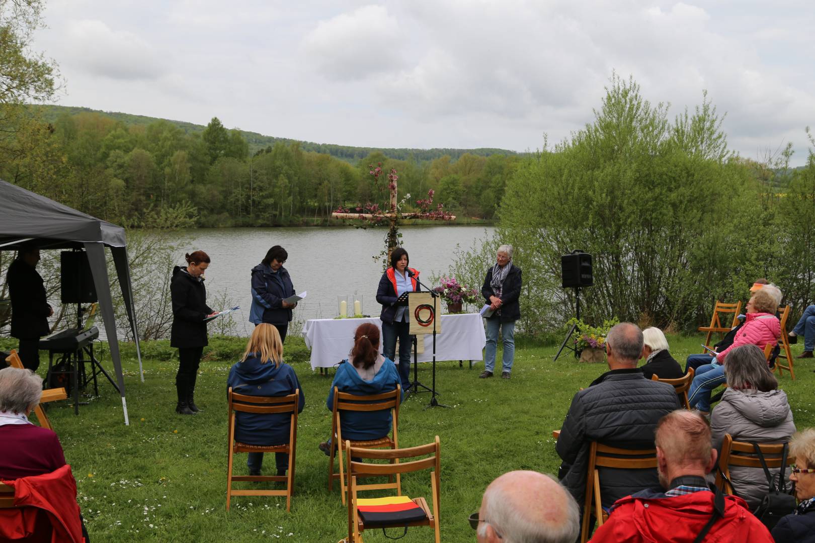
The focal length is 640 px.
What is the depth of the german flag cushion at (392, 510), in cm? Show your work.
Endpoints: (357, 514), (424, 510)
Actual span ≈ 34.6 cm
Span in the image = √((424 - 357)² + (514 - 510)²) = 67 px
Distance = focal length · actual span / span in the image = 640 · 34.6 / 67 = 330.5 cm
